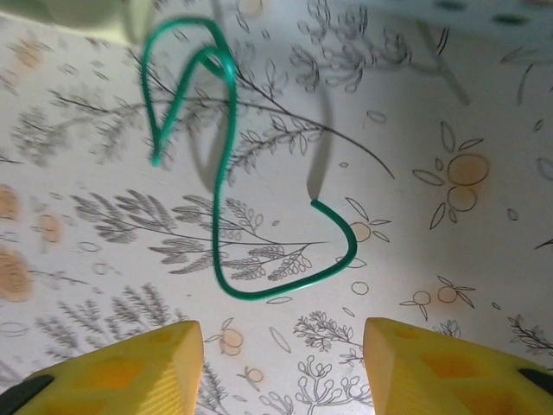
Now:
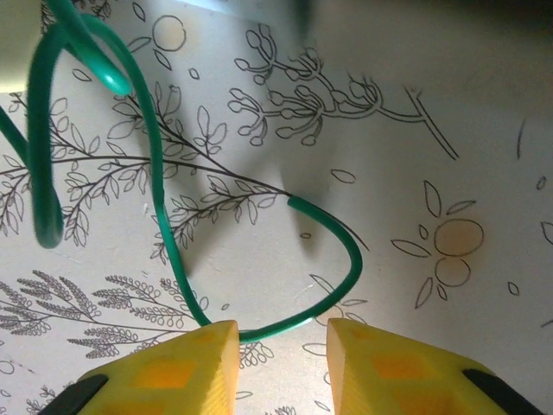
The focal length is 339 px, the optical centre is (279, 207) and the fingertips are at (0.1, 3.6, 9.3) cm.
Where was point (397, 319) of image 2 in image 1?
[414, 238]
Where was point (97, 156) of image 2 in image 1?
[185, 97]
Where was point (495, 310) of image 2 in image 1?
[497, 233]
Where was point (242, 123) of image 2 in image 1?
[299, 73]
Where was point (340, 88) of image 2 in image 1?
[378, 46]
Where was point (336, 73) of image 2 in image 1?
[375, 34]
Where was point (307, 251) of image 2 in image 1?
[344, 177]
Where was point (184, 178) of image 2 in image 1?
[251, 116]
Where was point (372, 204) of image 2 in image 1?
[399, 140]
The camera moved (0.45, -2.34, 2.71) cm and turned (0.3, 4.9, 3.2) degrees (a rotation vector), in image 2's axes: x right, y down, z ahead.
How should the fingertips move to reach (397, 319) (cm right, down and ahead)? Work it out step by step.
Match in image 1: (414, 238)
Lens distortion: small
Corrected for the turn = (414, 238) rotated by (-0.3, -4.9, -3.2) degrees = (383, 232)
Parallax in y = 232 - 319 = -87 px
Pixels from centre = 232 - 207 = 25 px
Depth = (focal length * move down - pixels from centre * move ahead) / parallax = (339 * (-2.34) - 25 * 2.71) / (-87) = (-793.26 - 67.75) / (-87) = -861.01 / (-87) = 9.9 cm
Right of the camera = (x - centre x) * depth / focal length = (397 - 279) * 9.9 / 339 = 3.4 cm
Down from the camera = (y - centre y) * depth / focal length = (319 - 207) * 9.9 / 339 = 3.3 cm
Offset = (right, down, depth) - fingertips = (3.4, 3.3, 9.9) - (0.1, 3.6, 9.3) = (3.3, -0.3, 0.6) cm
Between the fingers? maybe
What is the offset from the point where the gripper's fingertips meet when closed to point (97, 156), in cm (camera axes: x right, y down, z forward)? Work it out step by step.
Match in image 1: (185, 97)
Lens distortion: small
Corrected for the turn = (185, 97) rotated by (-0.3, -4.9, -3.2) degrees = (147, 102)
Parallax in y = 102 - 156 = -54 px
Pixels from centre = 102 - 207 = -105 px
Depth = (focal length * move down - pixels from centre * move ahead) / parallax = (339 * (-2.34) - (-105) * 2.71) / (-54) = (-793.26 - (-284.55)) / (-54) = -508.71 / (-54) = 9.4 cm
Right of the camera = (x - centre x) * depth / focal length = (97 - 279) * 9.4 / 339 = -5.0 cm
Down from the camera = (y - centre y) * depth / focal length = (156 - 207) * 9.4 / 339 = -1.4 cm
Offset = (right, down, depth) - fingertips = (-5.0, -1.4, 9.4) - (0.1, 3.6, 9.3) = (-5.1, -5.0, 0.1) cm
Between the fingers? no
